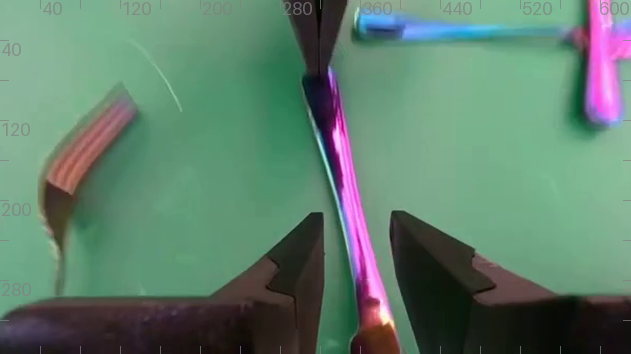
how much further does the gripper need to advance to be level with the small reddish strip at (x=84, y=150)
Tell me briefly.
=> Something like 4.5 cm.
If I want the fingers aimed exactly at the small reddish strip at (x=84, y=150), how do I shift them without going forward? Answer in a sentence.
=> Jog 11.6 cm to the left and 1.1 cm up.
